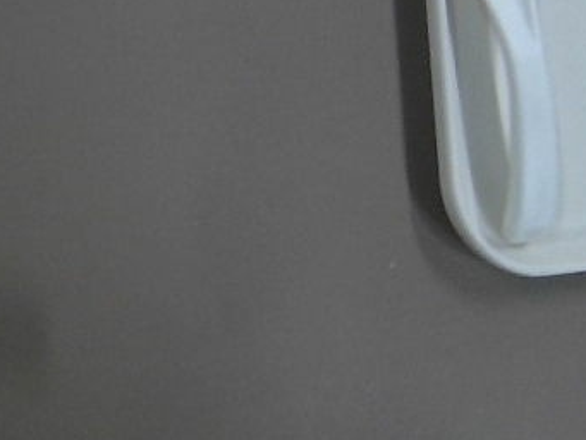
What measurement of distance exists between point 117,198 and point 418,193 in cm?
10.3

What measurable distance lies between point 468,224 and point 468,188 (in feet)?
0.05

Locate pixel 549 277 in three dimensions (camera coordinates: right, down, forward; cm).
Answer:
(9.0, 2.0, 29.8)

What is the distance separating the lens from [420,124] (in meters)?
0.28

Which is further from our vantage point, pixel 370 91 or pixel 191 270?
pixel 370 91

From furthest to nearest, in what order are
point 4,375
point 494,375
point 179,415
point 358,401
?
point 494,375, point 358,401, point 179,415, point 4,375

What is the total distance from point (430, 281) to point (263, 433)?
76 mm

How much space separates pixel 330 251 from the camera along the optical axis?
0.26m

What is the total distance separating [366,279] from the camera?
0.27m

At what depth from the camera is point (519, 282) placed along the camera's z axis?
292 millimetres

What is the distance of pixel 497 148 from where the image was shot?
0.28 m

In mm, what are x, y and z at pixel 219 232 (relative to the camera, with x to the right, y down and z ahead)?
(-23, 4, 245)

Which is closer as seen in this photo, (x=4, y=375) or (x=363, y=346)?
(x=4, y=375)

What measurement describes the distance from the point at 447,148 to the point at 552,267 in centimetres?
5.5

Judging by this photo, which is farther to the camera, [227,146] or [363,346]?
[363,346]

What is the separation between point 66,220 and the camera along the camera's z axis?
225 millimetres

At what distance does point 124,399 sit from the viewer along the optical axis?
233mm

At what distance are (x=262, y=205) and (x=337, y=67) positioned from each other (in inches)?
2.05

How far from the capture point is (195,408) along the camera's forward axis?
242 mm

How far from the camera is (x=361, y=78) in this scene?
0.869 ft

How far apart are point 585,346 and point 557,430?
0.03m

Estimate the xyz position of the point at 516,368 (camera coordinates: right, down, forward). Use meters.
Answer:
(0.077, 0.051, 0.292)

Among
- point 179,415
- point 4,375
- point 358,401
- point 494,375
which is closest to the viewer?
point 4,375
